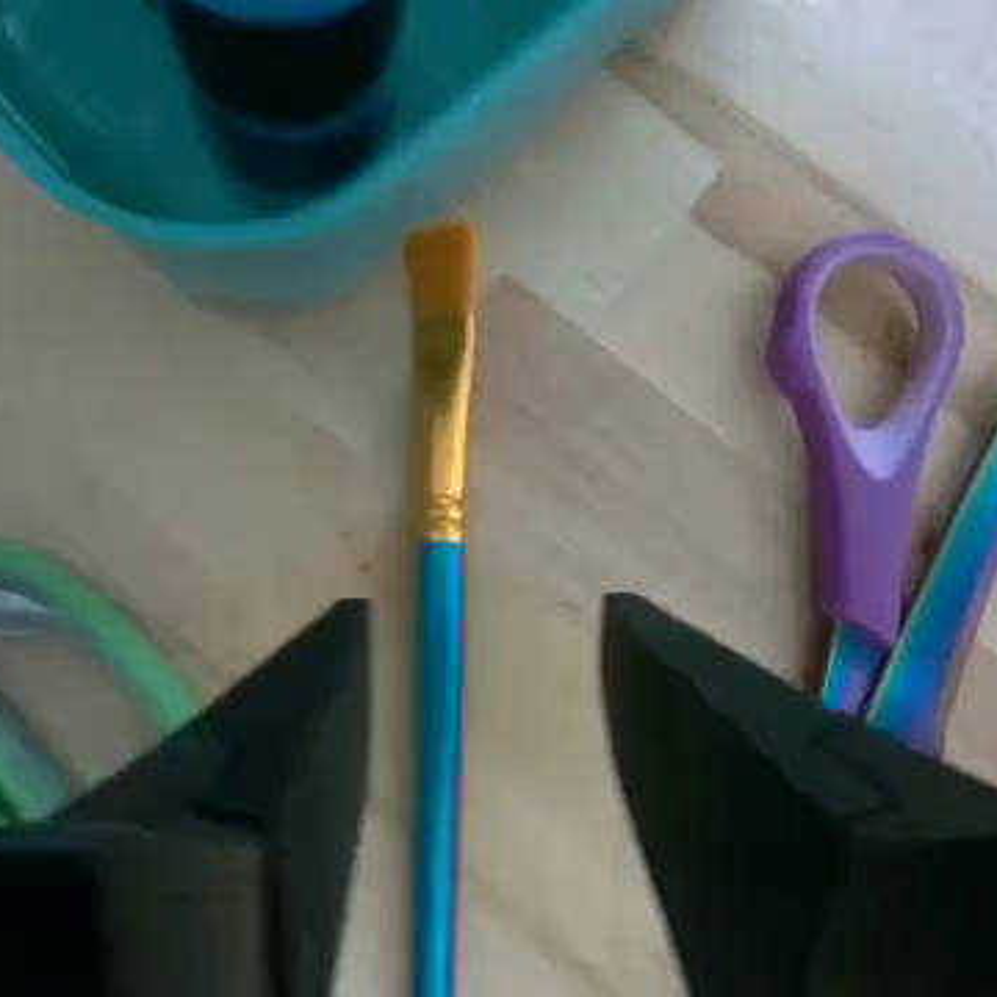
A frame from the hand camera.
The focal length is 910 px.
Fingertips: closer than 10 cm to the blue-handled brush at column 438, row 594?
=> Yes
